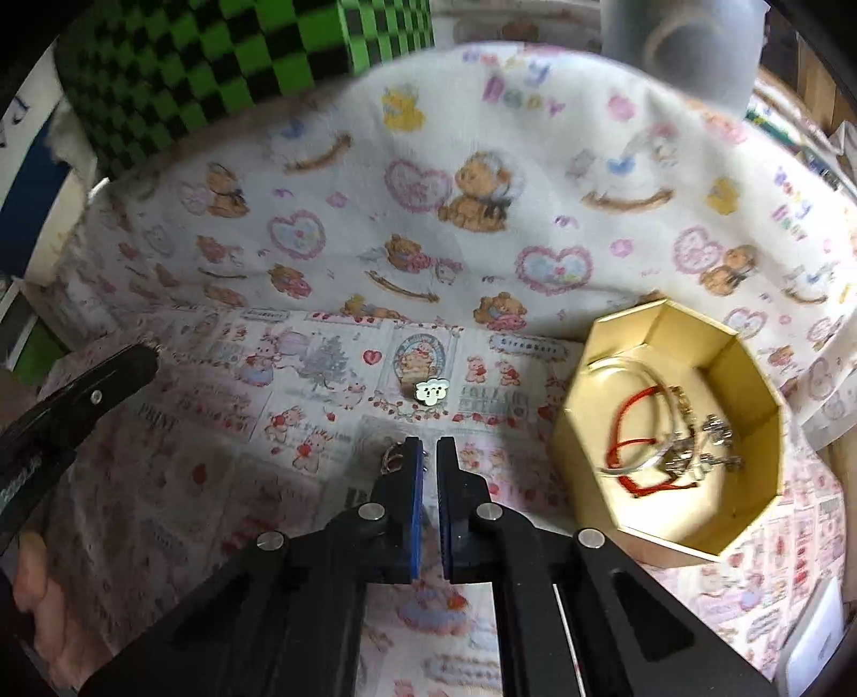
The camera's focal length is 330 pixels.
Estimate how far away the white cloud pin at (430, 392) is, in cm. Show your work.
Real size ≈ 1.8 cm
Endpoints: (413, 392), (448, 392)
Apparent size = 448 − 413 = 35 px
Distance from the camera = focal length × real size / apparent size = 330 × 1.8 / 35 = 17.0 cm
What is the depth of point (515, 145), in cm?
9.9
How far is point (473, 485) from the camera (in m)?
0.09
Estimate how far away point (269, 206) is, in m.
0.14
